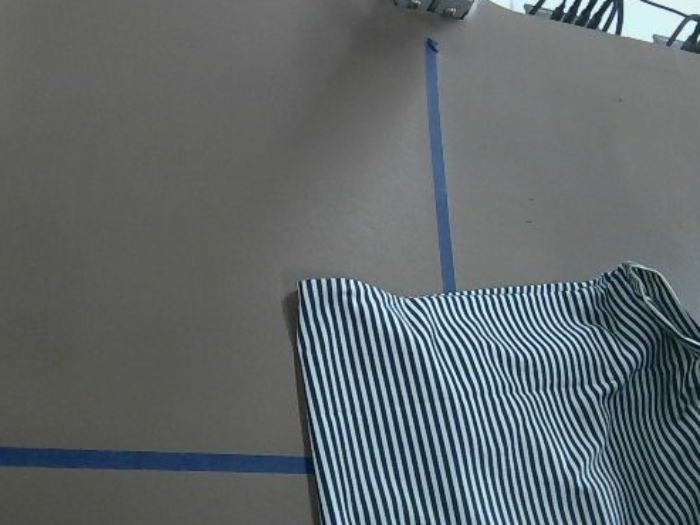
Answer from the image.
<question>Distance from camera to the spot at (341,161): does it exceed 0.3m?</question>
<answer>yes</answer>
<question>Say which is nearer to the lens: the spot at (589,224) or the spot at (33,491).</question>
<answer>the spot at (33,491)</answer>
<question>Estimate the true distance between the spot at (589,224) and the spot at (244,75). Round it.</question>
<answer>0.29m</answer>
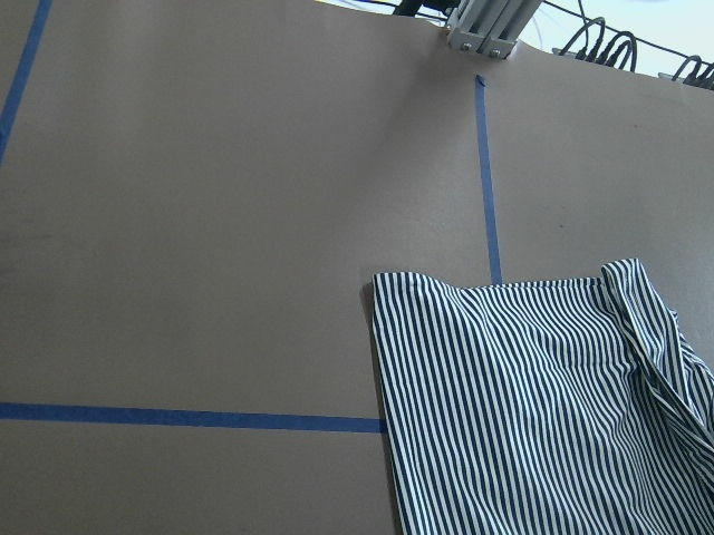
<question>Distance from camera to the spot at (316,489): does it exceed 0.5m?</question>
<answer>no</answer>
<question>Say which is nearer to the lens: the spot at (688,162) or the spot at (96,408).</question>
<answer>the spot at (96,408)</answer>
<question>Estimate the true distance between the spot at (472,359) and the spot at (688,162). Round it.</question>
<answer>0.36m</answer>
